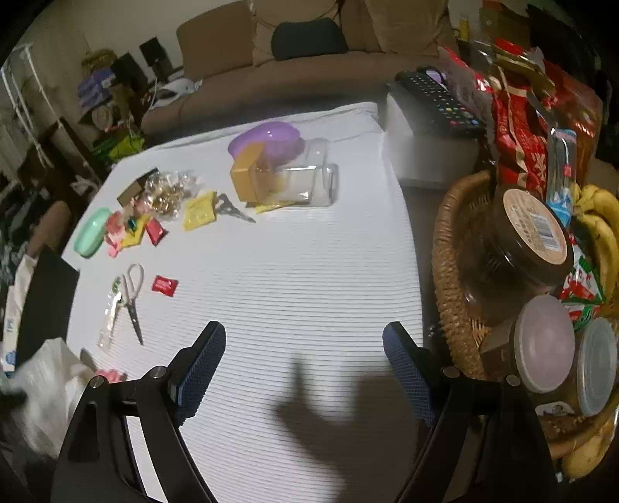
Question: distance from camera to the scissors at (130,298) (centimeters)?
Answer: 29.1 centimeters

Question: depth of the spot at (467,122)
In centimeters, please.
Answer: 18.5 centimeters

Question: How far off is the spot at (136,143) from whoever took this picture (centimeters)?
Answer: 109.8 centimeters

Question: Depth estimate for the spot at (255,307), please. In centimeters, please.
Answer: 25.4 centimeters

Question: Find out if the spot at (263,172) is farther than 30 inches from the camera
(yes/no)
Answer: no

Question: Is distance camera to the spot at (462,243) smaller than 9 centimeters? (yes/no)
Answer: no

